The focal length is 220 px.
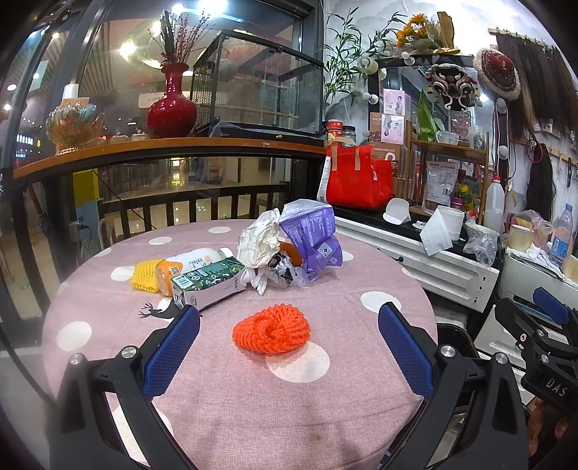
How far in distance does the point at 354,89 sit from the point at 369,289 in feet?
4.154

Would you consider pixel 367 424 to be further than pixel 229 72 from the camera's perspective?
No

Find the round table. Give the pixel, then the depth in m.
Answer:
(224, 408), 0.156 m

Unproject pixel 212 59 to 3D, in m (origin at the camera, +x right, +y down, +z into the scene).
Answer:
(-0.311, -0.738, 0.624)

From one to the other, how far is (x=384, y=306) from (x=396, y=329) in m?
0.016

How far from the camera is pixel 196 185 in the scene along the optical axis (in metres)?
1.238

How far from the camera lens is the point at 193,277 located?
11.29 inches

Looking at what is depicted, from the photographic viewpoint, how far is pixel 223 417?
0.479 feet

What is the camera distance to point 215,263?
33.1cm

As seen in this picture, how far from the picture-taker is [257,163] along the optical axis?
1.478m

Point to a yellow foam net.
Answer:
(146, 277)

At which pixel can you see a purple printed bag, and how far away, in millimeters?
(312, 240), 356 millimeters

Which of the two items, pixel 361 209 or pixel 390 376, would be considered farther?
pixel 361 209

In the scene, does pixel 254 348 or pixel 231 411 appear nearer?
pixel 231 411

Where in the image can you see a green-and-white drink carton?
(209,283)

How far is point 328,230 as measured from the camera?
364 mm

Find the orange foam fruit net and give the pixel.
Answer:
(272, 328)

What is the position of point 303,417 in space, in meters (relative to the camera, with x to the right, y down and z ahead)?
(0.012, 0.157, 0.154)

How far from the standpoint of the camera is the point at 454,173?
650 mm

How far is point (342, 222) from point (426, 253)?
1.176 ft

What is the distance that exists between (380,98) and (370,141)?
0.288 meters

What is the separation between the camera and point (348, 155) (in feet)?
2.742
